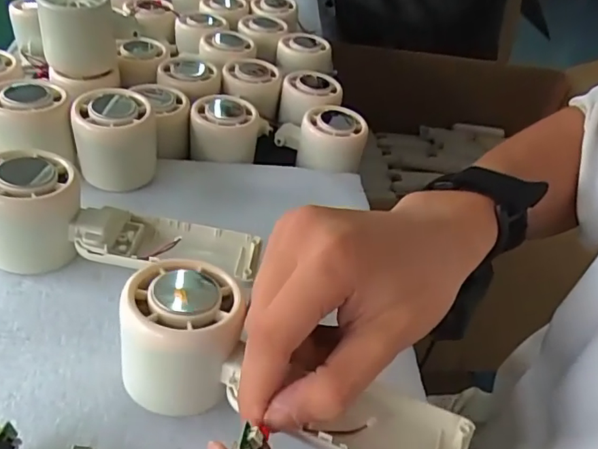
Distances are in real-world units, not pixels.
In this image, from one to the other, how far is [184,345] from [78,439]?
73 mm

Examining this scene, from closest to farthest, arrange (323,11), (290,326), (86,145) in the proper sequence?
(290,326), (86,145), (323,11)

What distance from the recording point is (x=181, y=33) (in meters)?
0.544

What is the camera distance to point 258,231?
398mm

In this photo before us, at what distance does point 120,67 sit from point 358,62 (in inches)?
21.68

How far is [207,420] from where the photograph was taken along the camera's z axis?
24.8 centimetres

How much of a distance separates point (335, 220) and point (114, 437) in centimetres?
14.3

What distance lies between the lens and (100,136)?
0.345m

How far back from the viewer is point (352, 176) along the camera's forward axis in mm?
440

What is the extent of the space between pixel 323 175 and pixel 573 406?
247 millimetres

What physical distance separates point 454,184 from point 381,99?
0.706 m

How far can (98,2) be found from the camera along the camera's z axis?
416mm

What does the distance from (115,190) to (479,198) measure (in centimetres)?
24.9

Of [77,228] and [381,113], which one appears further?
[381,113]

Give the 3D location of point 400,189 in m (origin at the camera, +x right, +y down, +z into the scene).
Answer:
(0.174, -0.060, 0.903)

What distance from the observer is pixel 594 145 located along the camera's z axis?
0.329 m

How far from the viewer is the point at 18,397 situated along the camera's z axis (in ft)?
0.796

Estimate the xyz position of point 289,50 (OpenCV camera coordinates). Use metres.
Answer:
(-0.010, -0.179, 0.542)

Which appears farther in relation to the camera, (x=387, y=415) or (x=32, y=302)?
(x=32, y=302)

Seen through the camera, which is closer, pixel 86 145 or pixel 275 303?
pixel 275 303

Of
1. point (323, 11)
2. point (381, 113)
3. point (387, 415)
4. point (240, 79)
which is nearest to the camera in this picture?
point (387, 415)

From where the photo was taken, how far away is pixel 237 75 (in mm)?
490

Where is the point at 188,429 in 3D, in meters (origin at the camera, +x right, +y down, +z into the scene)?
(-0.053, 0.097, 0.244)
